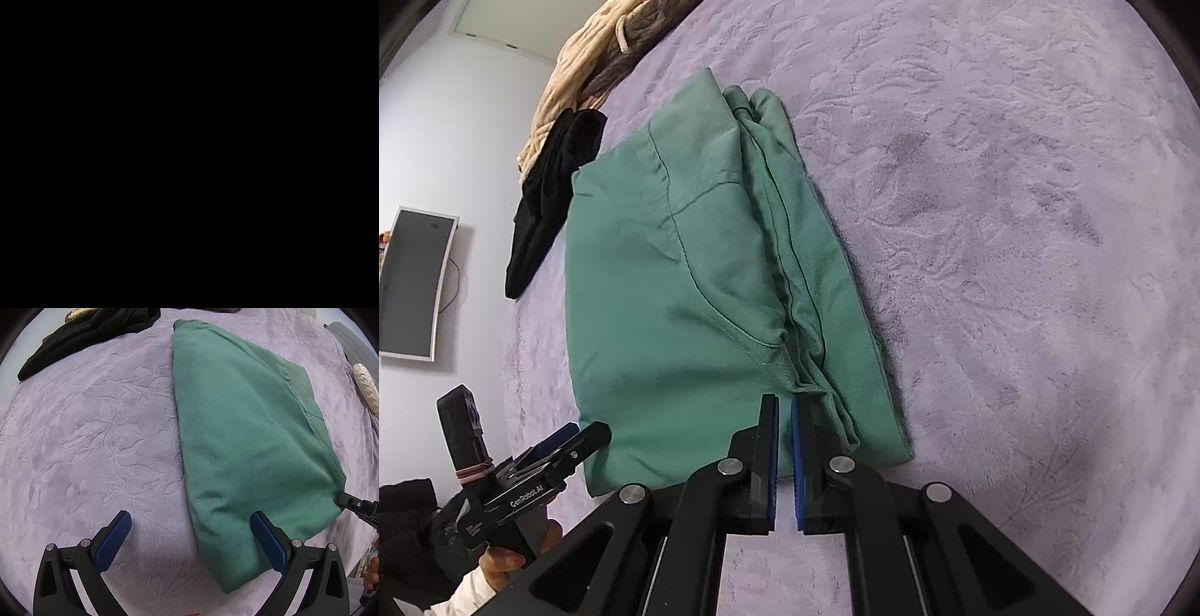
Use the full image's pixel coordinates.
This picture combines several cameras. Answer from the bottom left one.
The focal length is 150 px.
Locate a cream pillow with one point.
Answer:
(366, 386)

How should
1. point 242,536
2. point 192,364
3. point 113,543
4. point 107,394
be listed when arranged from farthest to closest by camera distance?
point 107,394, point 192,364, point 242,536, point 113,543

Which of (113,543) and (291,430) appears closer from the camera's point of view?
(113,543)

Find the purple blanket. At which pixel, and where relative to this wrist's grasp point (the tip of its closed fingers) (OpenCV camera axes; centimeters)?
(95, 440), offset (-10.7, -6.6, 0.6)

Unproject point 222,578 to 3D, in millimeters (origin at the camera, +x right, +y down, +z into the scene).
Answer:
(27, 91, 94)

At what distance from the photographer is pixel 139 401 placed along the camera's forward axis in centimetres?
15.4

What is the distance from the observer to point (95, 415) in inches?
5.60

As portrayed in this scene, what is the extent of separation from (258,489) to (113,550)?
4.58 inches

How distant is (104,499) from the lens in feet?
0.411

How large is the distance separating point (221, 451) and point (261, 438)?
41 millimetres

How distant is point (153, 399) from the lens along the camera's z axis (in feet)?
0.518

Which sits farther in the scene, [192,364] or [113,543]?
[192,364]

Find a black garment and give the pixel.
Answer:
(90, 334)

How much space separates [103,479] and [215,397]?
0.134 metres

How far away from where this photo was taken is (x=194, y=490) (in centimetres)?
10.5

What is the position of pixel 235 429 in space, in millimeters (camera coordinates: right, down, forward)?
(36, -32, 110)

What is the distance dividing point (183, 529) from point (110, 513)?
74mm

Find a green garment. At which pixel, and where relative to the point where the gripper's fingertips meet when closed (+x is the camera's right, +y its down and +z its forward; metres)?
[249,440], offset (0.047, -0.057, -0.021)

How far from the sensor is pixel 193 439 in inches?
4.43

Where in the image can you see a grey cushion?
[351,338]

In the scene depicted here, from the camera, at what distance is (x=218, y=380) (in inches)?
4.78

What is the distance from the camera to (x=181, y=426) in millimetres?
126
